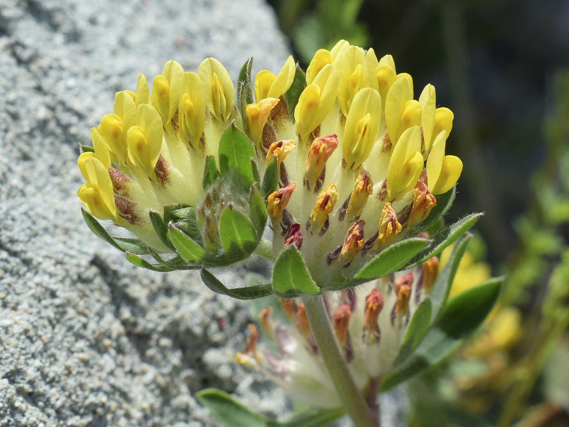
**Question:** the depth at the narrow green leaflet at (448,330)? In cm, please. Roughly is fine.
**Answer:** 9 centimetres

